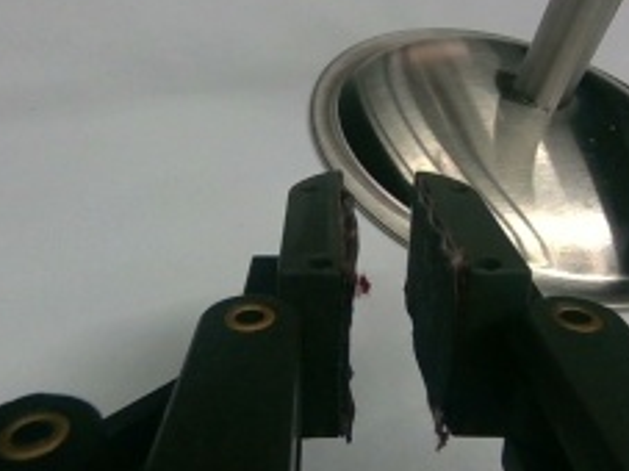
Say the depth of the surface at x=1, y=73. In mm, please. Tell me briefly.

About 198 mm.

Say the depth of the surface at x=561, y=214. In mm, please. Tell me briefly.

About 181 mm.

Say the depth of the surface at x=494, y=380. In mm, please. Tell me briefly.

About 78 mm.

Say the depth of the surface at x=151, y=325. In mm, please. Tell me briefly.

About 141 mm.

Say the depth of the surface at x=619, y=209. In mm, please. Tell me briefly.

About 186 mm.

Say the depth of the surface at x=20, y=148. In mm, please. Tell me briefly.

About 175 mm.

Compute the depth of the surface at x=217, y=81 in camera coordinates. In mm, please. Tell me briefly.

About 212 mm.

